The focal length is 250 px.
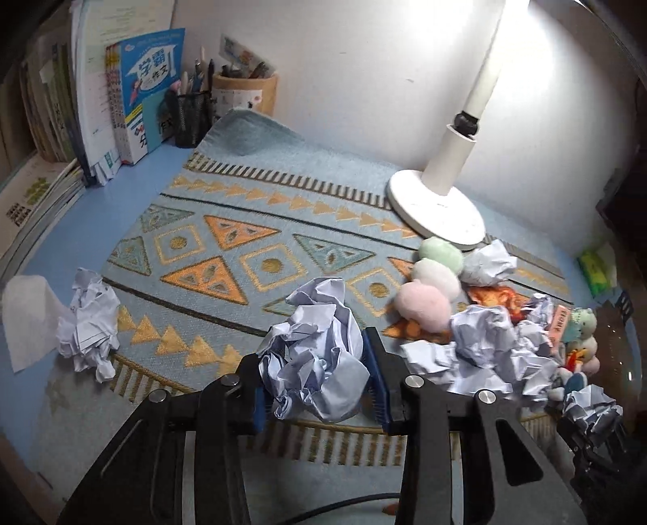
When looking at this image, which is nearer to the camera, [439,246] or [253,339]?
[253,339]

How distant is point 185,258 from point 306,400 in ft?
0.613

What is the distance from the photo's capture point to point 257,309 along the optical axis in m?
0.194

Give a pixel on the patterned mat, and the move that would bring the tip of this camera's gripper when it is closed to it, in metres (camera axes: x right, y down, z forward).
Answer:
(226, 226), offset (-0.096, -0.078, 0.109)

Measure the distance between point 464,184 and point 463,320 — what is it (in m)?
0.305

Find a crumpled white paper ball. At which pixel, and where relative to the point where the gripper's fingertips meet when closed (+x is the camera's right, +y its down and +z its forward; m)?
[319,355], offset (0.000, -0.003, -0.044)

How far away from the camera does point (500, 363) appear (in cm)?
16.1

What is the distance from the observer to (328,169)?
13.20 inches

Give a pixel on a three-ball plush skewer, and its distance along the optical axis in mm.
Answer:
(432,279), 211 mm

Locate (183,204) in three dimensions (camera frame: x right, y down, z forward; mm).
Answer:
(-158, -75, 249)

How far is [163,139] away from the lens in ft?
1.072

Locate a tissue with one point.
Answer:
(28, 315)

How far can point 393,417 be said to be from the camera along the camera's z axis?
0.063 meters

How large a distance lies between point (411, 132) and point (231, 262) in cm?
32.8

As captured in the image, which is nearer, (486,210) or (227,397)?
(227,397)

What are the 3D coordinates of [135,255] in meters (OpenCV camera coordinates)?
(-0.184, -0.014, 0.198)

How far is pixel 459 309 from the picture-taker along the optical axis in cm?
23.0

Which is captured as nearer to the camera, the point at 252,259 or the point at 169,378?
the point at 169,378

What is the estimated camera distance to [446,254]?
0.764 ft

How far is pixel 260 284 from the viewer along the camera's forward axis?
208 millimetres

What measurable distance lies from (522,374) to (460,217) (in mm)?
233
